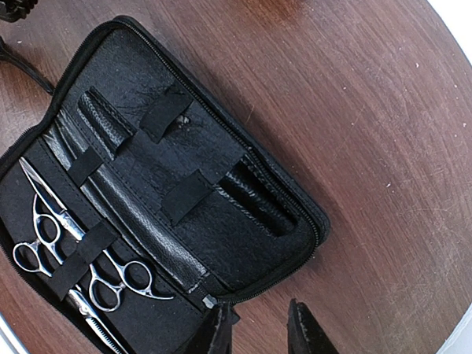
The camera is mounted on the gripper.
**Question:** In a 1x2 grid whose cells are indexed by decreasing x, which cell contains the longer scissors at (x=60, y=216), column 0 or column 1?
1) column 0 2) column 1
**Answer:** 2)

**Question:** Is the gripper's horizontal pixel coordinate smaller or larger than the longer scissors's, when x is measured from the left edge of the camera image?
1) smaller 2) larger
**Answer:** 2)

